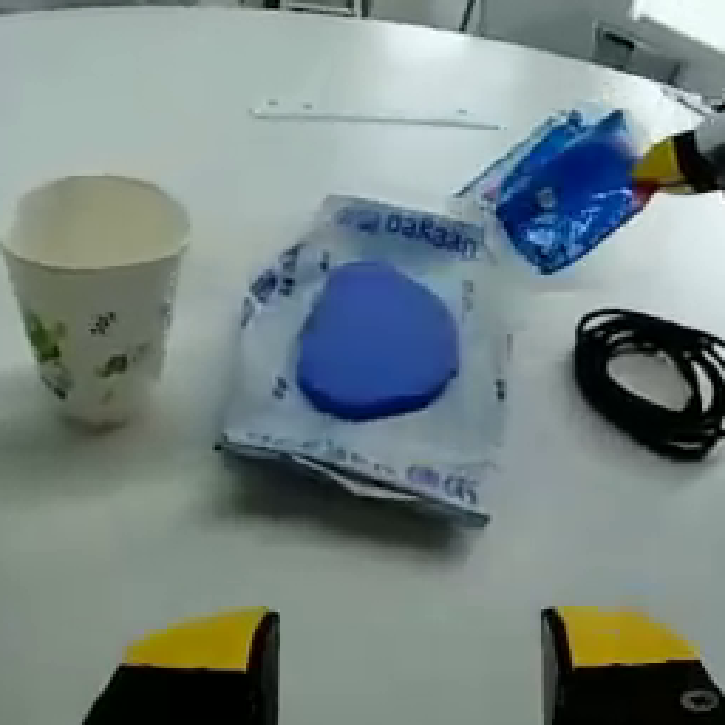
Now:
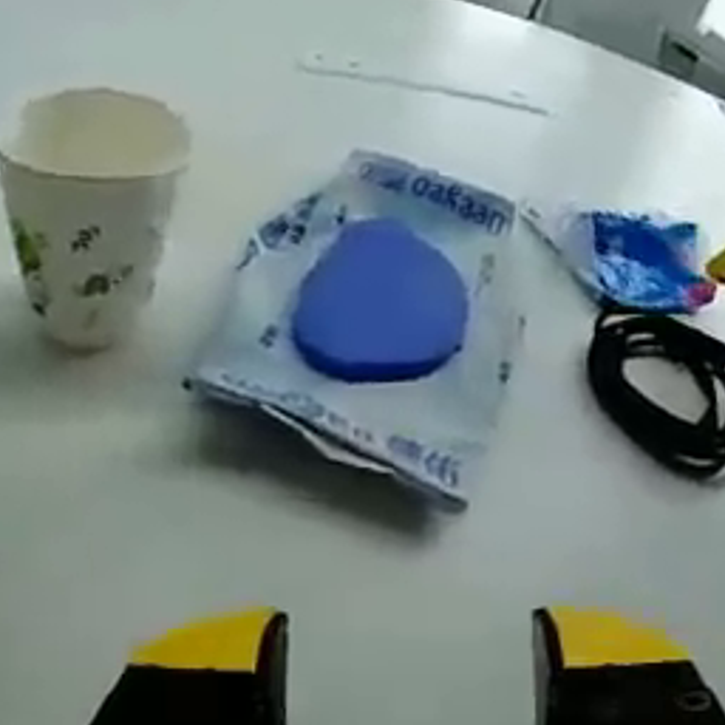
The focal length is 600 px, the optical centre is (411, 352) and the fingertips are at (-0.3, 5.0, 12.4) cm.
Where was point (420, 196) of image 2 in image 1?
[395, 233]
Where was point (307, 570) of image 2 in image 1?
[343, 602]
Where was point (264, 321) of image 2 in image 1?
[273, 374]
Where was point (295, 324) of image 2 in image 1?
[301, 373]
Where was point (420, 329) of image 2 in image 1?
[417, 361]
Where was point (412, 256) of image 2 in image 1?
[398, 292]
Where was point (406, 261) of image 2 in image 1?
[393, 298]
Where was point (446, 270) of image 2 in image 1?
[431, 301]
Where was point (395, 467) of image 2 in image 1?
[418, 494]
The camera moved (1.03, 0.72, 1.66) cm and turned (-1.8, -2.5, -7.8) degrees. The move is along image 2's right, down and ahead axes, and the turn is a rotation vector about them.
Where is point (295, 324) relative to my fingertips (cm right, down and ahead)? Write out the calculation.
Same point in image 1: (301, 373)
Lens distortion: small
Corrected for the turn = (301, 373) rotated by (1.8, 2.5, 7.8) degrees = (327, 341)
Parallax in x = 327 − 295 = 32 px
Pixels from centre = 327 − 411 = -84 px
Depth = (focal length × move right − pixels from centre × move ahead) / parallax = (600 × 1.03 − (-84) × 1.66) / 32 = (618 − (-139.44)) / 32 = 757.44 / 32 = 23.7 cm
Right of the camera = (x − centre x) × depth / focal length = (295 − 411) × 23.7 / 600 = -4.6 cm
Down from the camera = (y − centre y) × depth / focal length = (324 − 352) × 23.7 / 600 = -1.1 cm
Offset = (right, down, depth) − fingertips = (-4.6, -1.1, 23.7) − (-0.3, 5.0, 12.4) = (-4.3, -6.1, 11.3) cm
Between the fingers? no
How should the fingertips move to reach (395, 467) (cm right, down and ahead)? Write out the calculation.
Same point in image 1: (418, 494)
Lens distortion: small
Corrected for the turn = (418, 494) rotated by (1.8, 2.5, 7.8) degrees = (426, 476)
Parallax in x = 426 − 395 = 31 px
Pixels from centre = 426 − 411 = 15 px
Depth = (focal length × move right − pixels from centre × move ahead) / parallax = (600 × 1.03 − 15 × 1.66) / 31 = (618 − 24.9) / 31 = 593.1 / 31 = 19.1 cm
Right of the camera = (x − centre x) × depth / focal length = (395 − 411) × 19.1 / 600 = -0.5 cm
Down from the camera = (y − centre y) × depth / focal length = (467 − 352) × 19.1 / 600 = 3.7 cm
Offset = (right, down, depth) − fingertips = (-0.5, 3.7, 19.1) − (-0.3, 5.0, 12.4) = (-0.2, -1.3, 6.7) cm
Between the fingers? no
